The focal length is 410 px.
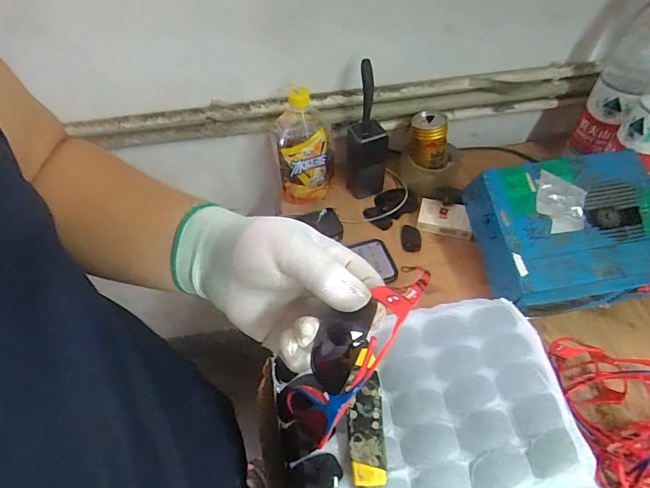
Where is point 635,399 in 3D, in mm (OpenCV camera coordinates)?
(388, 194, 509)

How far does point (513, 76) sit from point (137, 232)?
679 mm

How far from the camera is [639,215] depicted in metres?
0.551

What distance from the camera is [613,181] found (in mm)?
566

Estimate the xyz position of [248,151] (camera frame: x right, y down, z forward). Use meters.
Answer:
(-0.134, -0.161, 0.712)

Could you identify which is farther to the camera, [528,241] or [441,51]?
[441,51]

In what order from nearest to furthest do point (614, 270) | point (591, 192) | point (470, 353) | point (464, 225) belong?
point (470, 353)
point (614, 270)
point (591, 192)
point (464, 225)

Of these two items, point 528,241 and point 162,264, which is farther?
point 528,241

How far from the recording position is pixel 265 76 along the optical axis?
68.1 cm

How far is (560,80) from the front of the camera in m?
0.721

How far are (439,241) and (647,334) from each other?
305 mm

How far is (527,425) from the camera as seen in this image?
1.305 ft

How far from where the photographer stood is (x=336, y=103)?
2.197 feet

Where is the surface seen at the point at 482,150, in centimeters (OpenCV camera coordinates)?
(31.2, -18.6, 80.6)

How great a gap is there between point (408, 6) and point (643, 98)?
38.2 cm

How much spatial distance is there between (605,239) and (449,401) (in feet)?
1.032

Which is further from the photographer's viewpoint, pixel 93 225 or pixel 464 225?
pixel 464 225

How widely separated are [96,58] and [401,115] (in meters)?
0.482

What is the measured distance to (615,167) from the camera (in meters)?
0.570

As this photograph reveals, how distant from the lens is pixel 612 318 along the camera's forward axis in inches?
22.80

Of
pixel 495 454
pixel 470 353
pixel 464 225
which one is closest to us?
pixel 495 454

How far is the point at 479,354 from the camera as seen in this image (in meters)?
0.446

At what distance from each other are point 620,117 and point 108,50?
2.590ft
